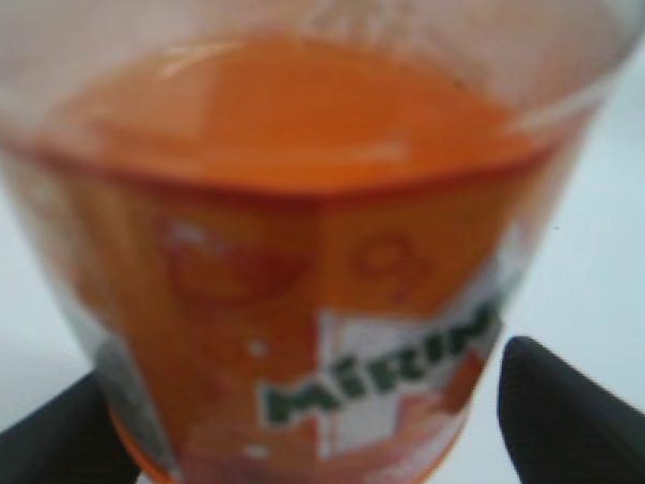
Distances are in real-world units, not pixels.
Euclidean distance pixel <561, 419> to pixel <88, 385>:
85 millimetres
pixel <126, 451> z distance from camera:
102 millimetres
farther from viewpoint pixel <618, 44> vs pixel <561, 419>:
pixel <618, 44>
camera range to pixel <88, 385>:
98 millimetres
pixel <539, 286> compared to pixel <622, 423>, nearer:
pixel <622, 423>
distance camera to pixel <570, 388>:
95 millimetres
